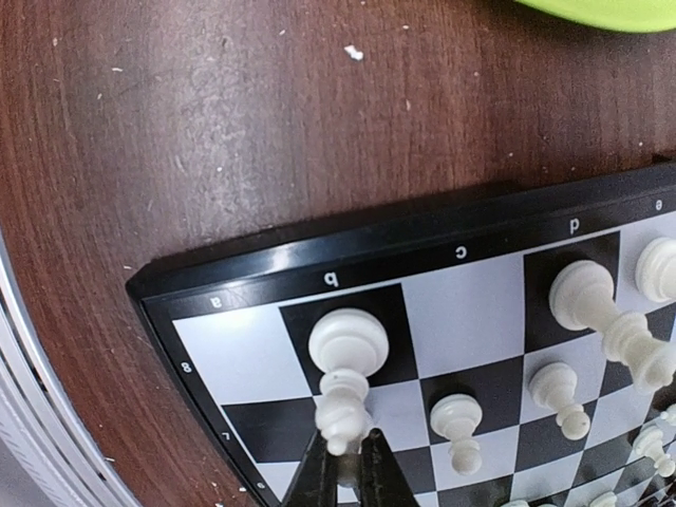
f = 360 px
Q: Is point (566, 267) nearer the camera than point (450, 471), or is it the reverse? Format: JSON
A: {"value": "point (566, 267)"}
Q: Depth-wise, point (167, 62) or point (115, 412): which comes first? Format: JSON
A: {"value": "point (167, 62)"}
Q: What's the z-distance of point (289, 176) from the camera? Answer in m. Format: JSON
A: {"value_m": 0.094}
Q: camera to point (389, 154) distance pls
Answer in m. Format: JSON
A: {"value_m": 0.091}
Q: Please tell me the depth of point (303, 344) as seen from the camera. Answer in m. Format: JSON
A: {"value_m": 0.093}
